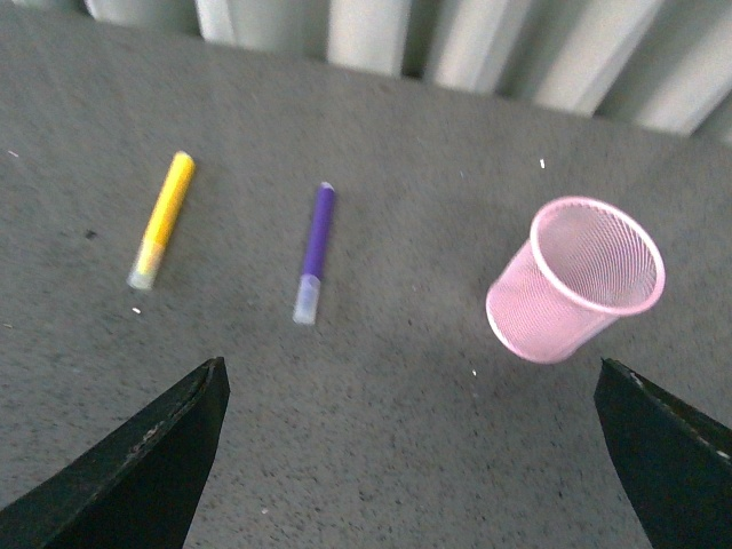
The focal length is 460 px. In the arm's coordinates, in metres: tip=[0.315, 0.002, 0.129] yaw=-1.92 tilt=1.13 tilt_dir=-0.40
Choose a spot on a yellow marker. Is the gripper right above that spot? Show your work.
Yellow marker: at (141, 279)
Going straight down, the gripper lands at: (334, 512)
Error right in the picture ≈ -0.150 m
Error up in the picture ≈ 0.150 m
Picture right, in the arm's axes = (cos(yaw), sin(yaw)) = (cos(-1.92), sin(-1.92)) = (-0.342, -0.940)
Picture up, in the arm's axes = (-sin(yaw), cos(yaw)) = (0.940, -0.342)
Move = error right · picture right + error up · picture up = -0.150 · (-0.342, -0.940) + 0.150 · (0.940, -0.342) = (0.192, 0.090) m
Target = tip + move = (0.315, 0.002) + (0.192, 0.090) = (0.507, 0.092) m
Distance to move = √(0.192² + 0.090²) = 0.212 m
Lined up (within 0.02 m)? 0.212 ≥ 0.02, so no
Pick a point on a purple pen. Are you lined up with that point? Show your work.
Purple pen: at (309, 292)
Going straight down, the gripper lands at: (334, 512)
Error right in the picture ≈ -0.026 m
Error up in the picture ≈ 0.150 m
Picture right, in the arm's axes = (cos(yaw), sin(yaw)) = (cos(-1.92), sin(-1.92)) = (-0.342, -0.940)
Picture up, in the arm's axes = (-sin(yaw), cos(yaw)) = (0.940, -0.342)
Move = error right · picture right + error up · picture up = -0.026 · (-0.342, -0.940) + 0.150 · (0.940, -0.342) = (0.150, -0.027) m
Target = tip + move = (0.315, 0.002) + (0.150, -0.027) = (0.465, -0.025) m
Distance to move = √(0.150² + (-0.027)²) = 0.152 m
Lined up (within 0.02 m)? 0.152 ≥ 0.02, so no
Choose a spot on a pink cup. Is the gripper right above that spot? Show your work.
Pink cup: at (586, 271)
Going straight down, the gripper lands at: (334, 512)
Error right in the picture ≈ 0.173 m
Error up in the picture ≈ 0.156 m
Picture right, in the arm's axes = (cos(yaw), sin(yaw)) = (cos(-1.92), sin(-1.92)) = (-0.342, -0.940)
Picture up, in the arm's axes = (-sin(yaw), cos(yaw)) = (0.940, -0.342)
Move = error right · picture right + error up · picture up = 0.173 · (-0.342, -0.940) + 0.156 · (0.940, -0.342) = (0.087, -0.216) m
Target = tip + move = (0.315, 0.002) + (0.087, -0.216) = (0.402, -0.214) m
Distance to move = √(0.087² + (-0.216)²) = 0.233 m
Lined up (within 0.02 m)? 0.233 ≥ 0.02, so no
